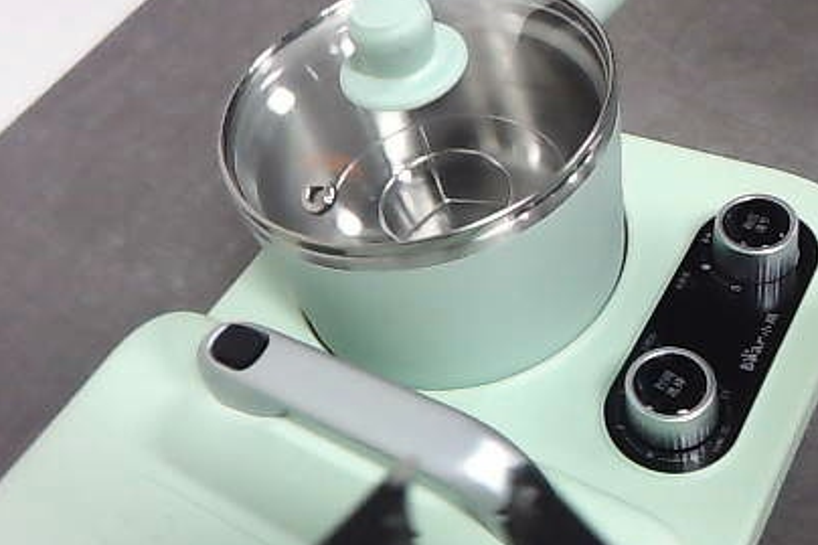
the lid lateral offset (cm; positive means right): -0.1
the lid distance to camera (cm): 42.3
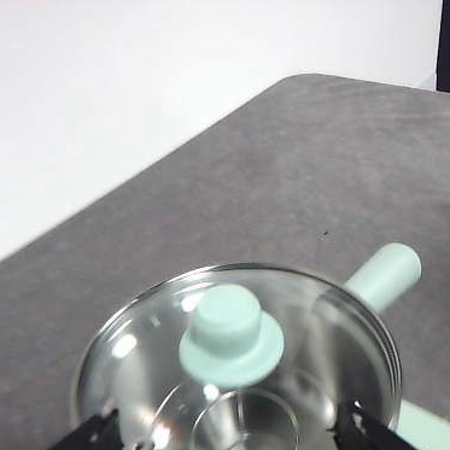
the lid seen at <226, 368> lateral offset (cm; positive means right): -0.2
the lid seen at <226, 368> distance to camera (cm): 24.7
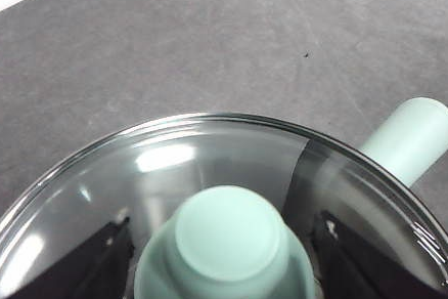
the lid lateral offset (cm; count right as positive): -3.6
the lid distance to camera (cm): 18.9
